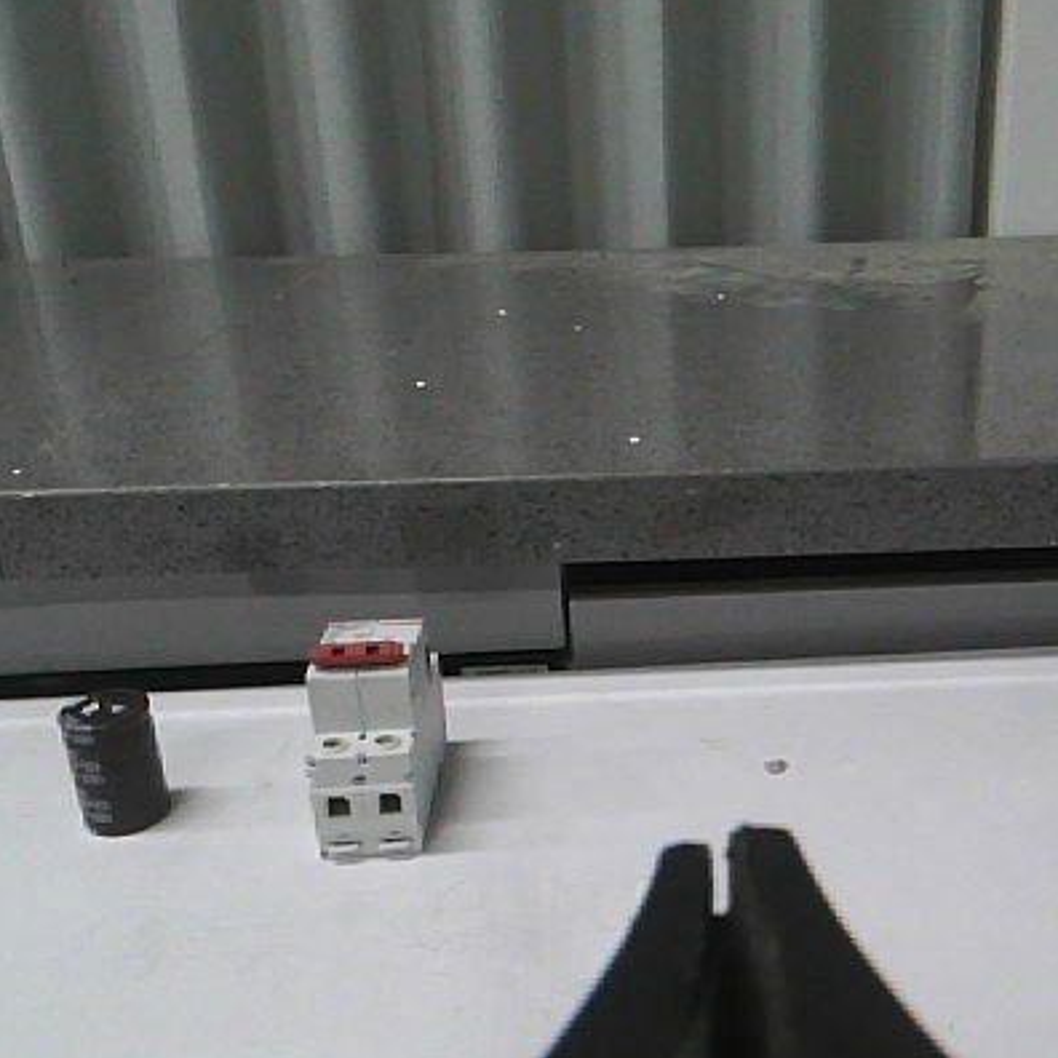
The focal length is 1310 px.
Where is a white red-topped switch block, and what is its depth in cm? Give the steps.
Pixel: (375, 687)
Opposite edges: (373, 620), (379, 855)
Span in pixels = sqrt((379 - 373)^2 + (855 - 620)^2) = 235 px
Physical span ≈ 8.2 cm
Distance from the camera = focal length * physical span / span in pixels = 1310 * 8.2 / 235 = 45.7 cm
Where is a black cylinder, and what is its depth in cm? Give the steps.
Pixel: (113, 757)
Opposite edges: (98, 692), (133, 832)
Span in pixels = sqrt((133 - 98)^2 + (832 - 692)^2) = 144 px
Physical span ≈ 5.2 cm
Distance from the camera = focal length * physical span / span in pixels = 1310 * 5.2 / 144 = 47.3 cm
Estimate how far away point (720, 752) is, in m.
0.524
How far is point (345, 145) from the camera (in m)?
1.039
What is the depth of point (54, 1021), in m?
0.387
